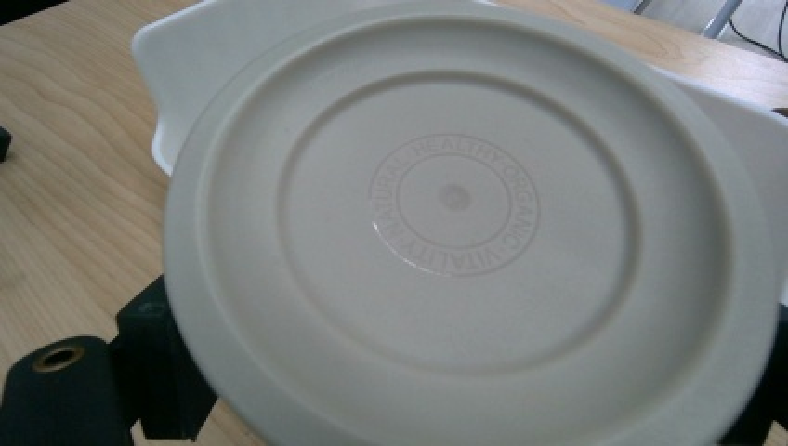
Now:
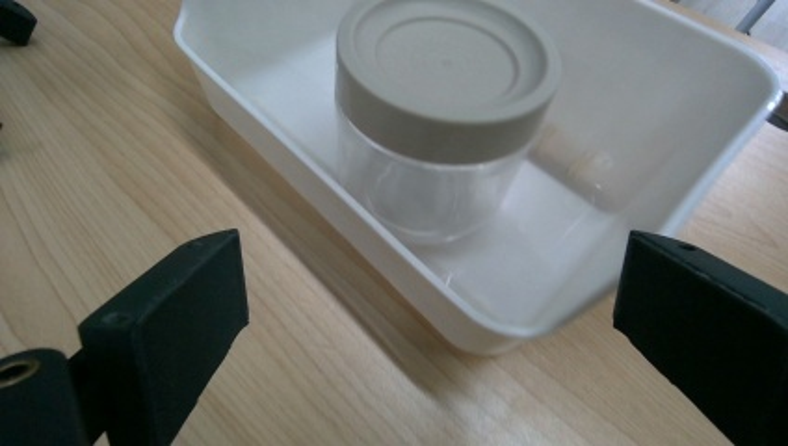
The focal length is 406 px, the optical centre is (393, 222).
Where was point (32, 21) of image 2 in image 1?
[8, 138]
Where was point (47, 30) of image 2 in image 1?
[25, 141]
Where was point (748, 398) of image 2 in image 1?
on the gripper
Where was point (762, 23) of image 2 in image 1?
[741, 7]
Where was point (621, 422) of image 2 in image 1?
out of view
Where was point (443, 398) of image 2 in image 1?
out of view
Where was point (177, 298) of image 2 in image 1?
on the gripper
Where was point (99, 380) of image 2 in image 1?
on the gripper
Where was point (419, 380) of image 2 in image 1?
out of view
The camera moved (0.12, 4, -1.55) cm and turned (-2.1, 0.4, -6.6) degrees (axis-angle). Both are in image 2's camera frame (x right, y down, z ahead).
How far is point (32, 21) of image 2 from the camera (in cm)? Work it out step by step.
Same point in image 1: (8, 138)
Lens distortion: small
Corrected for the turn = (8, 138) rotated by (2.1, -0.4, 6.6) degrees = (12, 77)
Parallax in y = 77 - 21 = 56 px
Pixels from centre = 77 - 222 = -145 px
Depth = (focal length × move down - pixels from centre × move ahead) / parallax = (406 × 4 - (-145) × (-1.55)) / 56 = (1624 - 224.75) / 56 = 1399.25 / 56 = 25.0 cm
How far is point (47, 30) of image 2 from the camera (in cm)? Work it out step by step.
Same point in image 1: (25, 141)
Lens distortion: small
Corrected for the turn = (25, 141) rotated by (2.1, -0.4, 6.6) degrees = (29, 82)
Parallax in y = 82 - 30 = 52 px
Pixels from centre = 82 - 222 = -140 px
Depth = (focal length × move down - pixels from centre × move ahead) / parallax = (406 × 4 - (-140) × (-1.55)) / 52 = (1624 - 217) / 52 = 1407 / 52 = 27.1 cm
